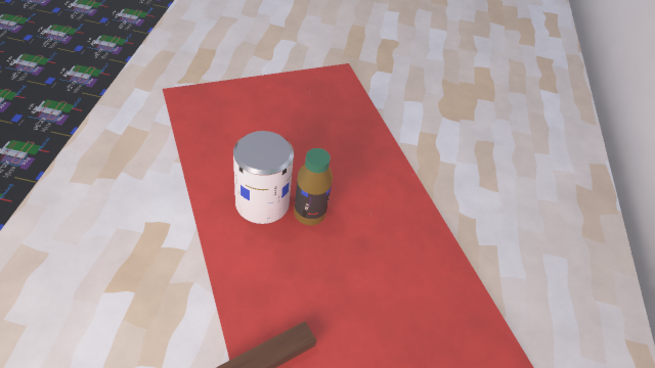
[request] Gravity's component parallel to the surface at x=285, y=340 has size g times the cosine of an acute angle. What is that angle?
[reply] 90 degrees
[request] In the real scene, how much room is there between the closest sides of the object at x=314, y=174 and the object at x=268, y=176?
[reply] 8 millimetres
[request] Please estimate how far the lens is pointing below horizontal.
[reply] 50 degrees
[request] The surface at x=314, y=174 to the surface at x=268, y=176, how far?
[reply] 57 millimetres
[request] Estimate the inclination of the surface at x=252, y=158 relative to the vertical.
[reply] 90 degrees
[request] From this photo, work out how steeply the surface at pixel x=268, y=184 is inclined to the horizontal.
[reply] 90 degrees
